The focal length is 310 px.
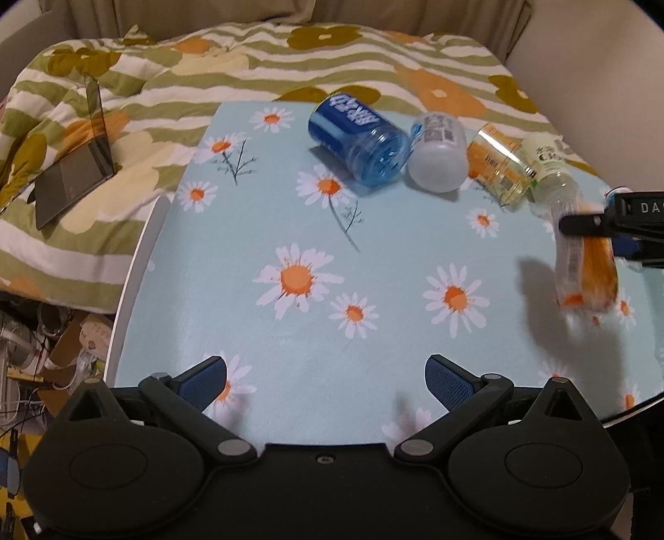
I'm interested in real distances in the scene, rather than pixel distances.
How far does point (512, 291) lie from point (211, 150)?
338mm

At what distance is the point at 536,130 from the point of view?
0.69 m

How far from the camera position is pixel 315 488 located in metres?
0.05

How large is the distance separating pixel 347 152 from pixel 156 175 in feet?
1.44

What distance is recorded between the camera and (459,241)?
27.1cm

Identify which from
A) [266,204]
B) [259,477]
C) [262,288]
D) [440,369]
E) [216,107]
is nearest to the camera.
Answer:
[259,477]

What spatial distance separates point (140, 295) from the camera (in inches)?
7.77

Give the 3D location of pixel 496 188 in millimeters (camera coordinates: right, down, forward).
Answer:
(189, -111, 294)

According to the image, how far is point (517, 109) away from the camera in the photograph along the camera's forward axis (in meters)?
0.75

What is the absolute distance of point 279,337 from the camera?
21.8 cm

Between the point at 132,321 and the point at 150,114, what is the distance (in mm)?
720

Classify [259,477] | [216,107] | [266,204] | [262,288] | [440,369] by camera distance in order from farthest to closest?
[216,107], [266,204], [262,288], [440,369], [259,477]

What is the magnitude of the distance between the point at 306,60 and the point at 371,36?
0.28 m

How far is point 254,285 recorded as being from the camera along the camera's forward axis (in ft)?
0.77

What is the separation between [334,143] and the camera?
0.858 ft

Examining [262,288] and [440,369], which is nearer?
[440,369]

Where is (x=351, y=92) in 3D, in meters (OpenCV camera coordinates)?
(0.062, -0.473, 0.638)

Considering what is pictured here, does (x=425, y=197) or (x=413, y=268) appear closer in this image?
(x=413, y=268)

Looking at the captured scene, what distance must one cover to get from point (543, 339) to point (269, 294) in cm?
24.9

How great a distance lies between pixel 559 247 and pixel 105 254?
682 mm

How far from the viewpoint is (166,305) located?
207 mm

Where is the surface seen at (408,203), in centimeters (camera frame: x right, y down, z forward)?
(7.9, -8.2, 28.4)

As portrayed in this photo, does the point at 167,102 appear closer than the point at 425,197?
No
